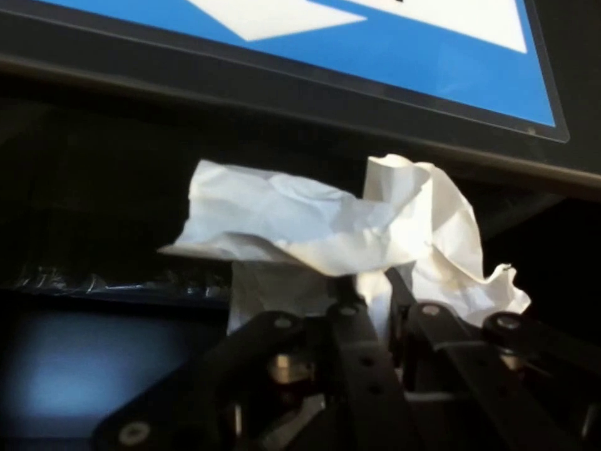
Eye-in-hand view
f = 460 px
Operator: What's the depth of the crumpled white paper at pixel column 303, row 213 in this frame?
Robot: 0.134 m
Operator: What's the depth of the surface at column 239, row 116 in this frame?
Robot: 0.155 m
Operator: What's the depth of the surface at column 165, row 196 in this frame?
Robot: 0.527 m
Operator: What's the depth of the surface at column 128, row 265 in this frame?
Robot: 0.498 m
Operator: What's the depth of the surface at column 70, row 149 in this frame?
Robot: 0.487 m
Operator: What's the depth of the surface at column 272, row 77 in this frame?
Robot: 0.160 m
